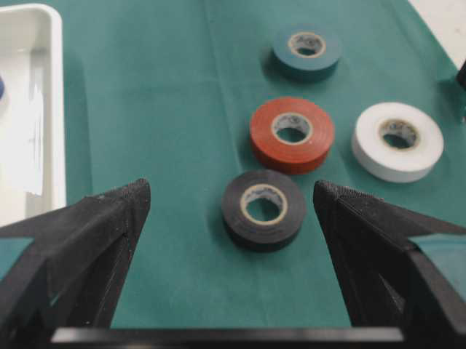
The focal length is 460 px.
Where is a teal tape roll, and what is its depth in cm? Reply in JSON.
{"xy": [306, 49], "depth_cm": 49.2}
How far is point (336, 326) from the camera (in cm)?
33.3
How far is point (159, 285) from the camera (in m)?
0.347
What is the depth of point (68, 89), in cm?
45.1
